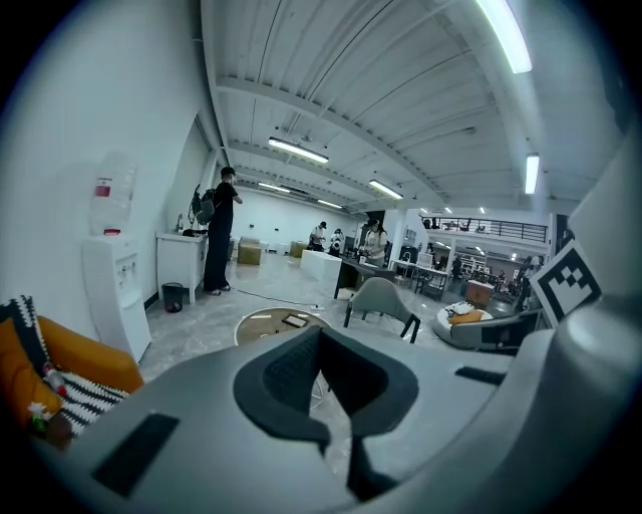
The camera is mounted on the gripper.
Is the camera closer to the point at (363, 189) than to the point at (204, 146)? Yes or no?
No.

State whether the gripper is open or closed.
The gripper's two black fingers are spread apart at the near end, so it looks open.

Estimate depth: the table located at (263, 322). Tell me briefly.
About 0.88 metres.

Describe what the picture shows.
A wide-angle view from a gripper shows a large white room with a metal-beamed ceiling, a water dispenser, chairs, tables and several people standing in the background.

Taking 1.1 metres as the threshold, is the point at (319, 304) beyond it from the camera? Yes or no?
Yes.

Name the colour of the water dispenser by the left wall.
The water dispenser is white.

